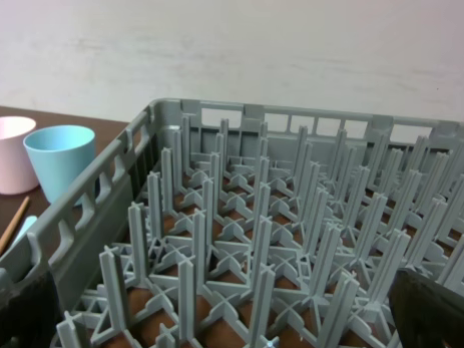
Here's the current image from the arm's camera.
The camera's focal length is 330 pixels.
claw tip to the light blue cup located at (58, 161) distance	32 centimetres.
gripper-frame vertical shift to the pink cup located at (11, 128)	Down by 4 centimetres.
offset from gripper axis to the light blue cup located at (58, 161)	Left by 19 centimetres, down by 6 centimetres.
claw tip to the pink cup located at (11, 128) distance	44 centimetres.
